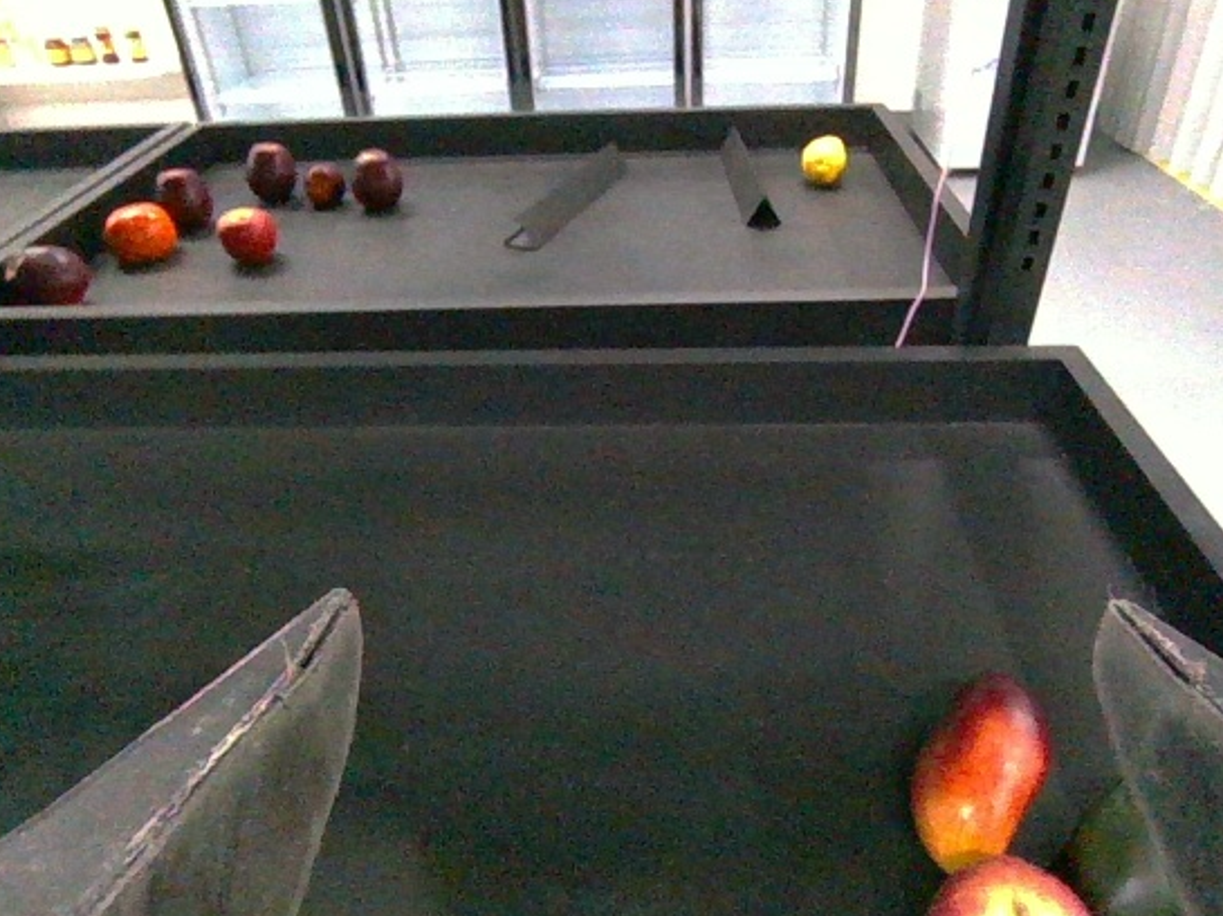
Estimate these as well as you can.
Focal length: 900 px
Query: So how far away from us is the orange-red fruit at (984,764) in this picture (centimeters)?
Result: Maybe 47.6 cm.
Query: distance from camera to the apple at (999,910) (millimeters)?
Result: Roughly 399 mm.
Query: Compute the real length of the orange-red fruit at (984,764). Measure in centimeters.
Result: Somewhere around 11.0 cm.
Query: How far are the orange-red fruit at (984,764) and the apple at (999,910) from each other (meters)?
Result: approx 0.088 m
